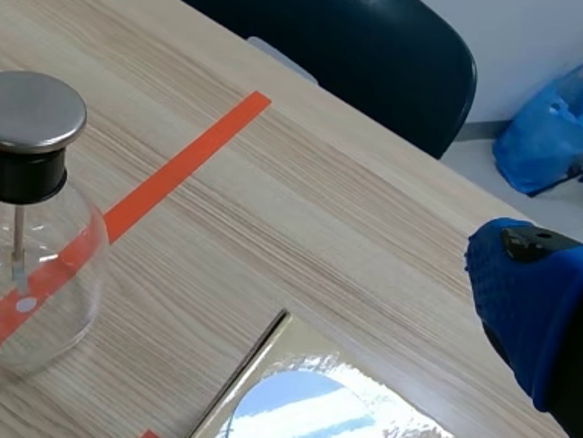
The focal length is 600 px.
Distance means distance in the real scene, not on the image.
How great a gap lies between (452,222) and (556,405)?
458mm

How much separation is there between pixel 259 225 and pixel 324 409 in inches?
8.57

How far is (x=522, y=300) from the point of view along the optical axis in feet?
0.315

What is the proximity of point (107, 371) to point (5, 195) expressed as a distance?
0.134m

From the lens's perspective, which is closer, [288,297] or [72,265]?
[72,265]

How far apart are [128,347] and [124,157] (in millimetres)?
160

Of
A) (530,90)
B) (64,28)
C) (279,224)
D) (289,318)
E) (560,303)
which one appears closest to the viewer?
(560,303)

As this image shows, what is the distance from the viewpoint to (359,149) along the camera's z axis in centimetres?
56.0

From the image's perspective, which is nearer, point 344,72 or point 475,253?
point 475,253

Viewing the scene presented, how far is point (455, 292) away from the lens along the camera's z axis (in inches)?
19.02

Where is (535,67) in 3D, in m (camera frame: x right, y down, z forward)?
(0.716, -0.445, 1.759)

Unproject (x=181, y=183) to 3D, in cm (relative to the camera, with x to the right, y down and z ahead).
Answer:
(-8.4, -2.7, 45.8)

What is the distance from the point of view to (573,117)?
71.26 inches

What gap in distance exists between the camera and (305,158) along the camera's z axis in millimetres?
524

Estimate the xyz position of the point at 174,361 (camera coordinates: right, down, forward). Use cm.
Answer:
(-7.2, 8.7, 36.4)

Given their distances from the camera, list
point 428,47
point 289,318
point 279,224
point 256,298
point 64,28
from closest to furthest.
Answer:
point 289,318 < point 256,298 < point 279,224 < point 64,28 < point 428,47

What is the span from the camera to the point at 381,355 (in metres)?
0.419

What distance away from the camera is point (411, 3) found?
25.19 inches

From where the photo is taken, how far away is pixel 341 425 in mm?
255

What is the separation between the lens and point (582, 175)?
197.4cm

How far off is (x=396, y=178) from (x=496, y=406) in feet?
0.716

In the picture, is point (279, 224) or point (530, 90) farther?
point (530, 90)

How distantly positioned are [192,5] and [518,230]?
2.136 feet
